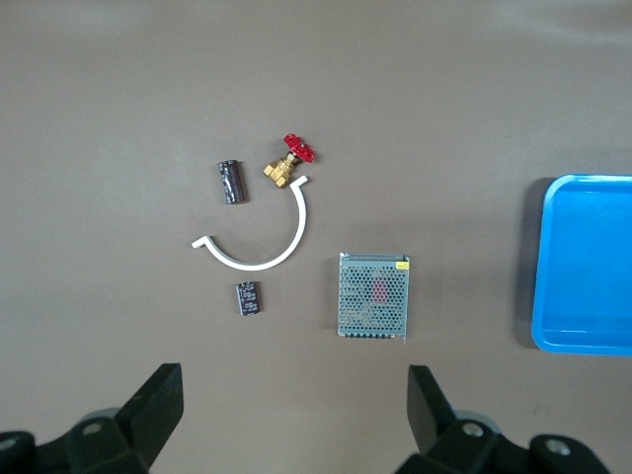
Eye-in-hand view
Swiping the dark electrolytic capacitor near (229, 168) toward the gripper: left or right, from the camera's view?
right
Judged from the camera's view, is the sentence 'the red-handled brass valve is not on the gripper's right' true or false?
true
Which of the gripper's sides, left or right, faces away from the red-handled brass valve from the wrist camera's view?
right
